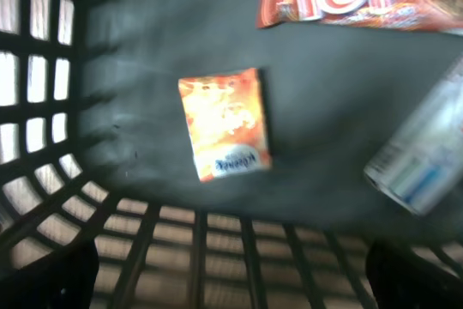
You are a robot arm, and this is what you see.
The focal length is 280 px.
(1) the small orange packet located at 220,97 how wide
Round it. Write numbers in words.
Solution: Six centimetres.
